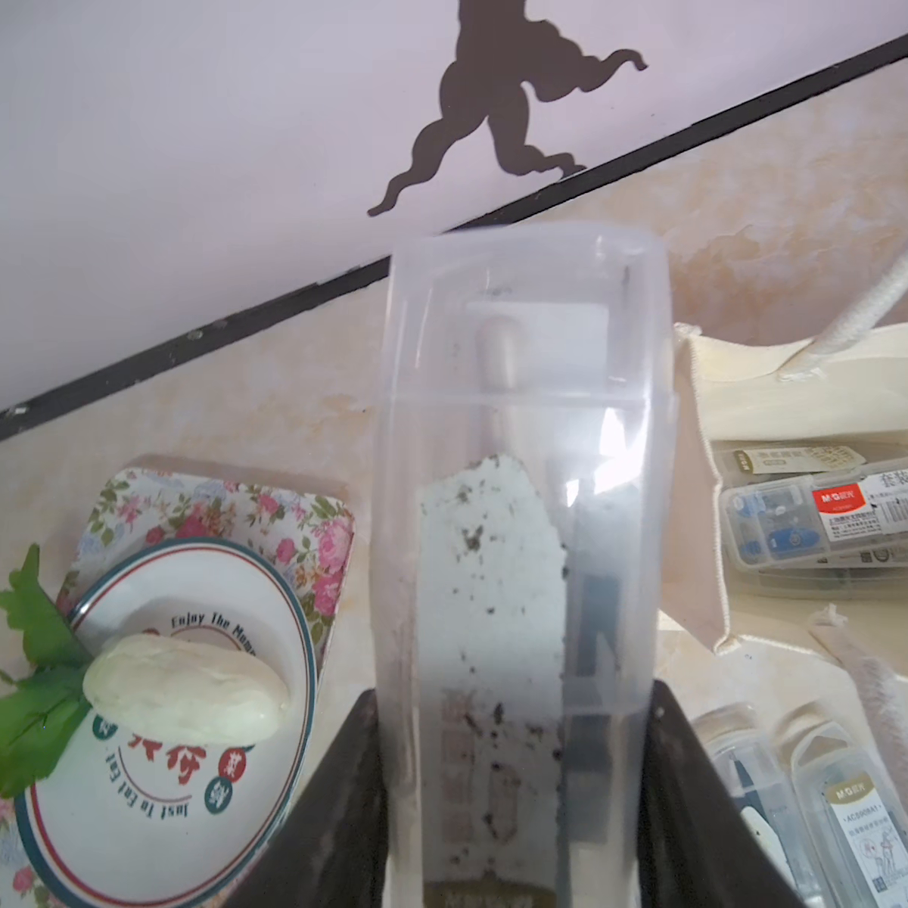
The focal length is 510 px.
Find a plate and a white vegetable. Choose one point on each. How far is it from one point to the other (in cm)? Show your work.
Plate: pixel (147, 821), depth ≈ 30.8 cm
White vegetable: pixel (183, 691), depth ≈ 28.6 cm
Offset in the image plane ≈ 9.1 cm
Depth offset = 30.8 - 28.6 = 2.2 cm
Total distance = sqrt(offset in the image plane^2 + depth offset^2) = sqrt(9.1^2 + 2.2^2) = 9.4 cm
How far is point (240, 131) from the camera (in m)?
0.343
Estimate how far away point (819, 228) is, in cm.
38.8
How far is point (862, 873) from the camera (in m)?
0.249
